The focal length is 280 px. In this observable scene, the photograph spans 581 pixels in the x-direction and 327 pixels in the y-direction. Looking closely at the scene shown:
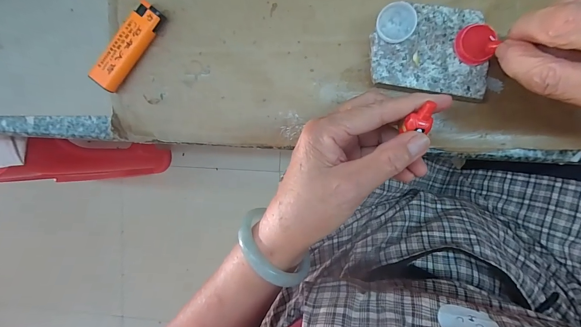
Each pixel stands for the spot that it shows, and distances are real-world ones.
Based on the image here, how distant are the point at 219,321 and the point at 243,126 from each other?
0.522 feet

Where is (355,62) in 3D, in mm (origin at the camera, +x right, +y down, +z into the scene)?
(54, -82, 226)

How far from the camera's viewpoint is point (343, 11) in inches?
8.83

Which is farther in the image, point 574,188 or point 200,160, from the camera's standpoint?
point 200,160

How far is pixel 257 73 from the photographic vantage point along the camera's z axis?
0.24 m

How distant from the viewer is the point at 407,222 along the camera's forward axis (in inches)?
12.53

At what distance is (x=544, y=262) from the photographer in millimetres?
313

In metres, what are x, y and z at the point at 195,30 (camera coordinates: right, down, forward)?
(-0.081, -0.114, 0.235)

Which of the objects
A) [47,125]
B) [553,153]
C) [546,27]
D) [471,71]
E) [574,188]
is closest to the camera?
[546,27]

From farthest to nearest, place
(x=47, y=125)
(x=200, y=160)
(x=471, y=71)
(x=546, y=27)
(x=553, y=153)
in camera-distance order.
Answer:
(x=200, y=160), (x=47, y=125), (x=553, y=153), (x=471, y=71), (x=546, y=27)

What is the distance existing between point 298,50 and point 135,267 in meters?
1.45

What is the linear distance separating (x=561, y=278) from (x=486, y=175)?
13.3 cm

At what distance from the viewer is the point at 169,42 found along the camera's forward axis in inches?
9.33

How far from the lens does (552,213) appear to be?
0.32 m

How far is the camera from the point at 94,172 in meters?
0.84

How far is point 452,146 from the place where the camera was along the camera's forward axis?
8.88 inches

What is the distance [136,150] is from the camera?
912mm

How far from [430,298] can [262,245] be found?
0.391 ft

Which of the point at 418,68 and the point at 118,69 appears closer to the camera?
the point at 418,68

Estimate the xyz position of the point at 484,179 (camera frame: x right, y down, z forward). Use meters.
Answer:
(0.263, 0.022, 0.379)

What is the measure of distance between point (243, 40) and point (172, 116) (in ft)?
0.30

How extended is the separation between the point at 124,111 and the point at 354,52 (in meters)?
0.21

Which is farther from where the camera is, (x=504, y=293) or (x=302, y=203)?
(x=504, y=293)
